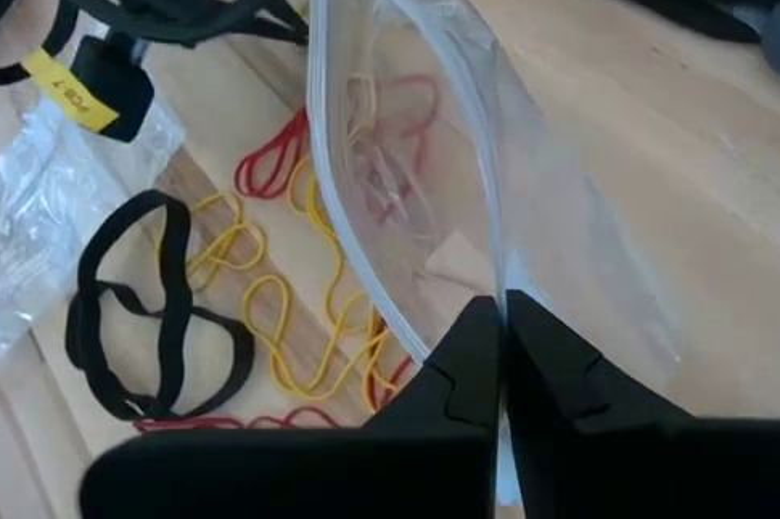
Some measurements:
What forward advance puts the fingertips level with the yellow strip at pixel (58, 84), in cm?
About 16.4 centimeters
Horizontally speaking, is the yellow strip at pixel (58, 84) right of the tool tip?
Nope
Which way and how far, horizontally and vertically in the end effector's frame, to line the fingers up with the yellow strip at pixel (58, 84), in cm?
19.9 centimeters left, 3.4 centimeters up
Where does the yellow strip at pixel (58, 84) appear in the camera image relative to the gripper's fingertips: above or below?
Above
